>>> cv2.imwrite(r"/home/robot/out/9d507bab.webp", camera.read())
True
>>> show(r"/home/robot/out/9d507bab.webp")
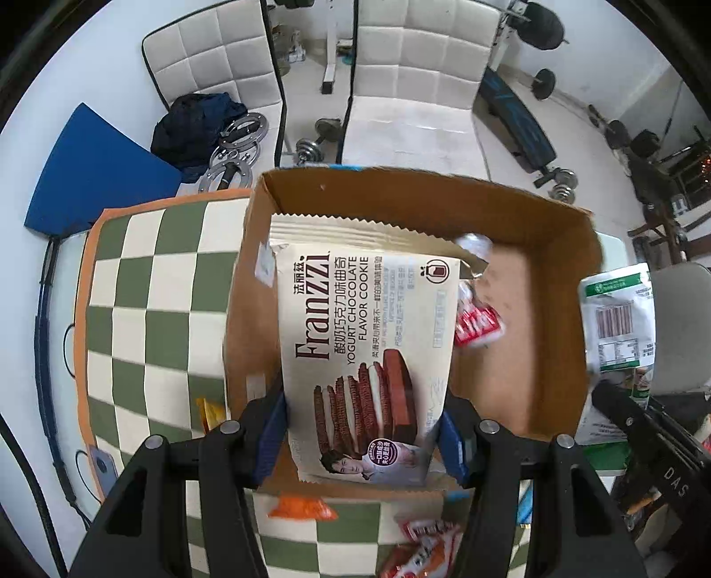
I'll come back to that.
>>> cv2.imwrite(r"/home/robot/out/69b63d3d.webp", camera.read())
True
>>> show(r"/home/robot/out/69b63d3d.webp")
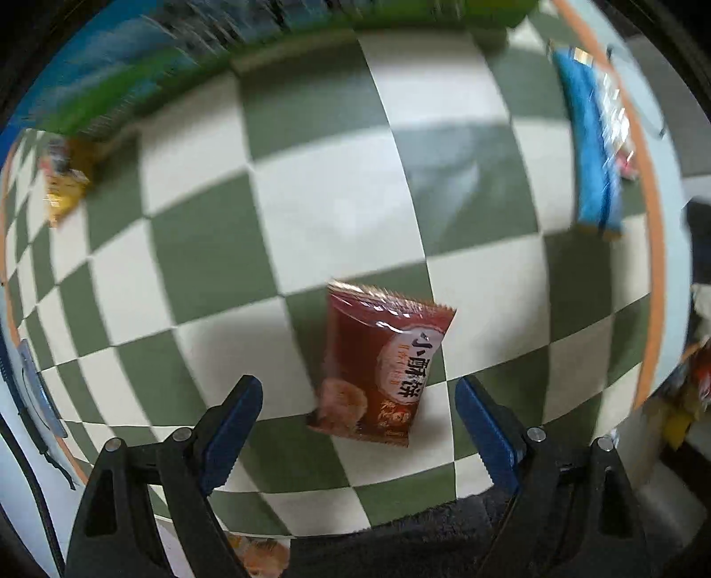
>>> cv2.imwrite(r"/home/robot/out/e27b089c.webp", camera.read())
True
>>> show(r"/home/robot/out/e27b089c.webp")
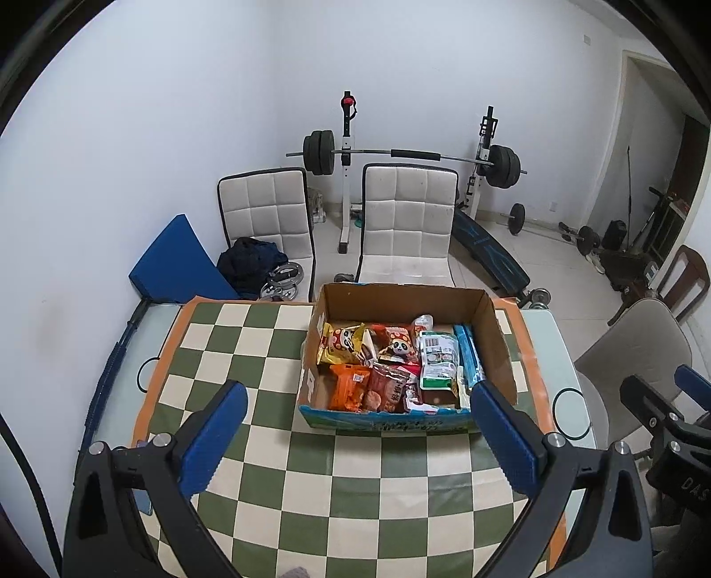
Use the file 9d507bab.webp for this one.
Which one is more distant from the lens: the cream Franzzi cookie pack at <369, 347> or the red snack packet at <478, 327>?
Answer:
Farther: the red snack packet
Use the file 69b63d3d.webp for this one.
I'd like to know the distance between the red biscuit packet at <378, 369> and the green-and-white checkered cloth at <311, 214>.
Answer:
Estimated: 0.081 m.
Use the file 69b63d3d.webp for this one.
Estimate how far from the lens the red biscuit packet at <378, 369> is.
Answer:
Close to 0.133 m.
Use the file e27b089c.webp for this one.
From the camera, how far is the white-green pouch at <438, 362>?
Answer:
Looks like 0.474 m.
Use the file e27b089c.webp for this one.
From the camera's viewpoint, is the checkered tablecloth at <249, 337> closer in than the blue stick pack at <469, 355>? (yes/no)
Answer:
no
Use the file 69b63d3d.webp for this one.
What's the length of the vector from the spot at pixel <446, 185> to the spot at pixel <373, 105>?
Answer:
They're about 0.053 m apart.
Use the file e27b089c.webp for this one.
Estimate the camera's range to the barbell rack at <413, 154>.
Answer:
Approximately 1.561 m.
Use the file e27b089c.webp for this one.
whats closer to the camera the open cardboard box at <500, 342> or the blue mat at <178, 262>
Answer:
The open cardboard box sits closer.
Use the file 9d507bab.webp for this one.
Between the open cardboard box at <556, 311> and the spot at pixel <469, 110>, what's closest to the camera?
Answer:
Pretty sure it's the open cardboard box at <556, 311>.
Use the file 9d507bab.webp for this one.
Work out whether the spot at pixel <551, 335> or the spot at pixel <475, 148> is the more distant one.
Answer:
The spot at pixel <475, 148> is more distant.
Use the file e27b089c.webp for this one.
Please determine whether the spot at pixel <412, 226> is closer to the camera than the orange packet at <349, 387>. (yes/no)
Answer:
no
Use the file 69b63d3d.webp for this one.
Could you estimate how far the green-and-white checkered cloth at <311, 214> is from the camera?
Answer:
It's 0.116 m away.
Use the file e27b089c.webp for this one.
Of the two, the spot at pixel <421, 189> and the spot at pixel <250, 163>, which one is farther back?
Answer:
I'd go with the spot at pixel <250, 163>.
